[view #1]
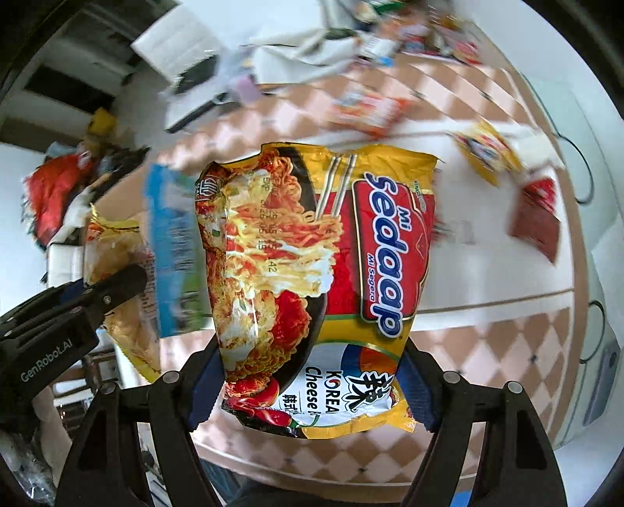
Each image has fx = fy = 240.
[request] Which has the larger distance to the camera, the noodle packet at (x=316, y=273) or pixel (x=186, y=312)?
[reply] Pixel (x=186, y=312).
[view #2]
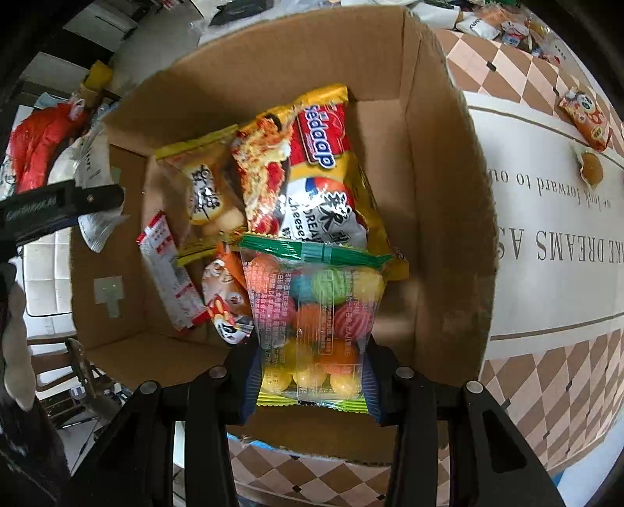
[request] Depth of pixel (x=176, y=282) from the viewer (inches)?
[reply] 8.8 inches.
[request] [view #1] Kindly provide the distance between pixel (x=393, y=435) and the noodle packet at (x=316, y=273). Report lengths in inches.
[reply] 10.4 inches.
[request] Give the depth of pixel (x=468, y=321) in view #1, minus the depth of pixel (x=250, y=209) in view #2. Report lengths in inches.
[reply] 1.5 inches.
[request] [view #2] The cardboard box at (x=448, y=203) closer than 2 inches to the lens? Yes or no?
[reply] No.
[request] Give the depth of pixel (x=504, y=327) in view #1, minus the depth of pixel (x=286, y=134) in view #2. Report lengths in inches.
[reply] 1.3 inches.
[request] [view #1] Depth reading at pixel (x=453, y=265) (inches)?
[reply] 8.5 inches.
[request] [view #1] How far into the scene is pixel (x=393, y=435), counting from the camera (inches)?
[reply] 8.8 inches.
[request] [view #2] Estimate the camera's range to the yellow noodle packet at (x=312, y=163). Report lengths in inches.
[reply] 5.9 inches.
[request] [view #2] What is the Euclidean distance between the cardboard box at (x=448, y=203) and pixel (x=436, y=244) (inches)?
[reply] 1.3 inches.
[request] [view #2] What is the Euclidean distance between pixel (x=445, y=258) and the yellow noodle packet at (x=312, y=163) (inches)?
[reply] 4.0 inches.
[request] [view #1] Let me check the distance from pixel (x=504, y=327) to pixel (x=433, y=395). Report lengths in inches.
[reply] 8.3 inches.
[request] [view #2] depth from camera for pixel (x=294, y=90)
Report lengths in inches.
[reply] 6.4 inches.
